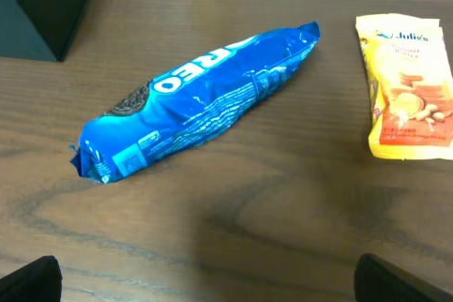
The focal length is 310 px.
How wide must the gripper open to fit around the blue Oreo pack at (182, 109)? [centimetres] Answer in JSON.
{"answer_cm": 5.3}

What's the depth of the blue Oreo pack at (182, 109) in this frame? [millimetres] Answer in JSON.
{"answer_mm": 193}

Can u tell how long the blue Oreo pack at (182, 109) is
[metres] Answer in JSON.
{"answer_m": 0.172}

